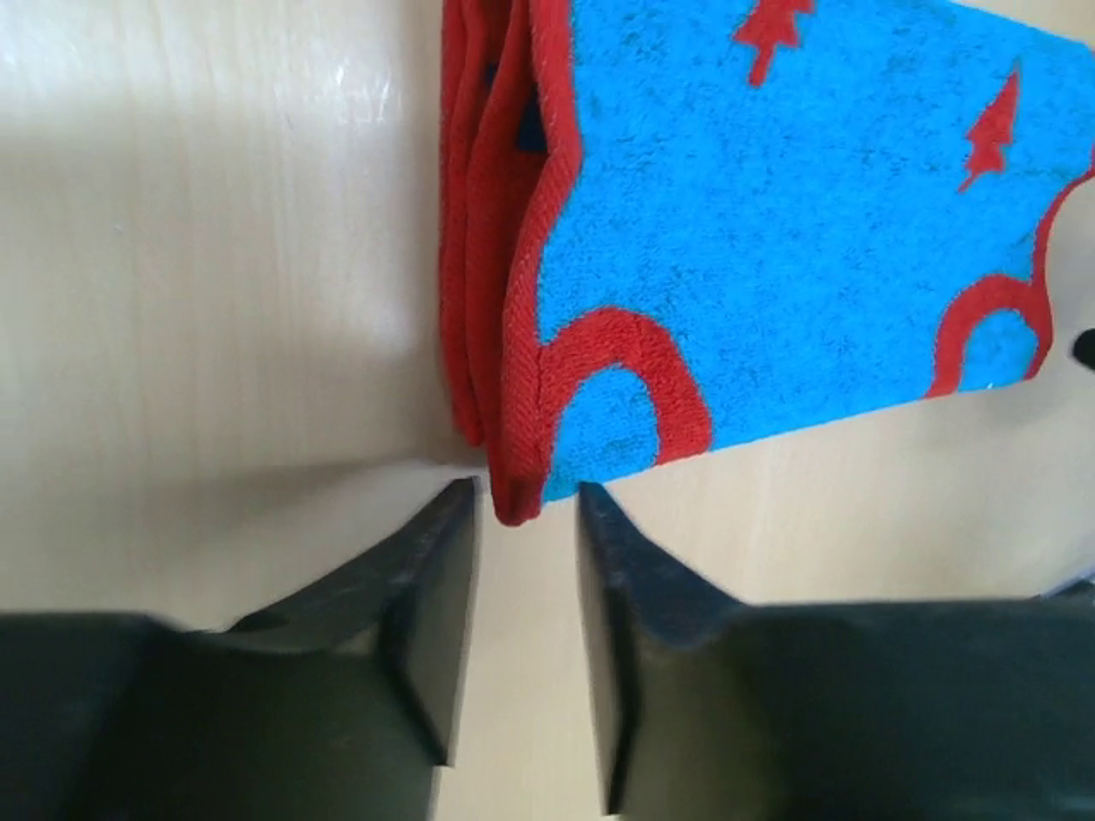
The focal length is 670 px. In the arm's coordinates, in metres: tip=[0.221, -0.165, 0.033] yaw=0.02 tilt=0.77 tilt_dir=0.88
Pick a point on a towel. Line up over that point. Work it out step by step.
Towel: at (739, 221)
Where the gripper would land: (513, 483)
Error right in the image ≈ 0.075 m
Error up in the image ≈ 0.056 m
Image right, in the arm's axes = (cos(yaw), sin(yaw)) = (cos(0.02), sin(0.02)) = (1.000, 0.020)
Image up, in the arm's axes = (-sin(yaw), cos(yaw)) = (-0.020, 1.000)
Move = error right × image right + error up × image up = 0.075 × (1.000, 0.020) + 0.056 × (-0.020, 1.000) = (0.074, 0.058) m
New position = tip + move = (0.221, -0.165) + (0.074, 0.058) = (0.295, -0.107) m
Length of the move = √(0.074² + 0.058²) = 0.094 m
Lined up before moving (within 0.02 m)? 0.094 ≥ 0.02, so no
